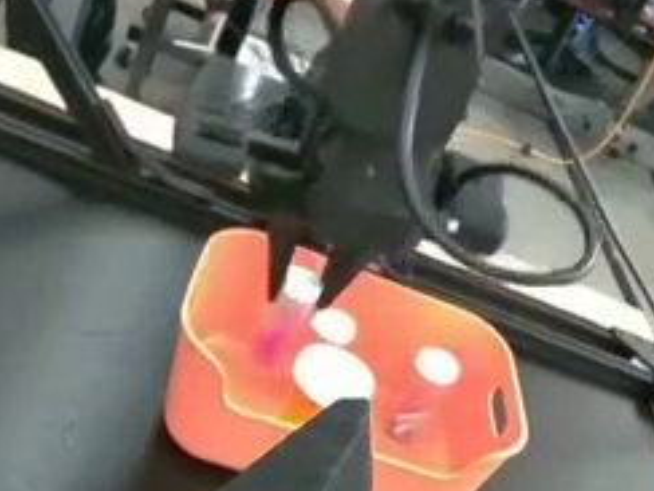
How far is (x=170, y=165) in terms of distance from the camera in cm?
72.9

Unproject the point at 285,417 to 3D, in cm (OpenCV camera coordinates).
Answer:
(-2.1, 9.5, 48.6)

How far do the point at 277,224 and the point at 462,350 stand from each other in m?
0.156

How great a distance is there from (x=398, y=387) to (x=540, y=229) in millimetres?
2823

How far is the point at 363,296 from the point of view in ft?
1.853

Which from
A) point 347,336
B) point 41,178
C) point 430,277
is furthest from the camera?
point 430,277

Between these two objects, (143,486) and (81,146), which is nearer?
(143,486)

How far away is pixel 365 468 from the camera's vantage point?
9.6cm

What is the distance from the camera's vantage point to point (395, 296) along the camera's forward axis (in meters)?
0.561

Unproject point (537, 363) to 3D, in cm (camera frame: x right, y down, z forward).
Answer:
(17.8, 9.9, 71.5)

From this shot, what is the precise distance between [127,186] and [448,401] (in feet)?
0.996

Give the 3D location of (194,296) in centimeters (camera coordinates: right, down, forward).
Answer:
(-7.2, 2.9, 50.3)

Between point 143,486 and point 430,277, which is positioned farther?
point 430,277

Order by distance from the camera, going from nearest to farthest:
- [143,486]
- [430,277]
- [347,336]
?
[143,486] → [347,336] → [430,277]

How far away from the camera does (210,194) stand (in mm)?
709

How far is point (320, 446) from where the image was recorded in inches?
3.54

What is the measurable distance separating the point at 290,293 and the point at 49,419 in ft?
0.471

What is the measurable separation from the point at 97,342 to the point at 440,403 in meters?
0.210

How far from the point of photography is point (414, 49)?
34.8cm

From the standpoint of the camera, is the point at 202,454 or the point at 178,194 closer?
the point at 202,454

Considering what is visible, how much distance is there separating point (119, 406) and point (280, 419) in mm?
87

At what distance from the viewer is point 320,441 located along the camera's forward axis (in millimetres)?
92

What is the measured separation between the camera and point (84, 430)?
1.536 ft
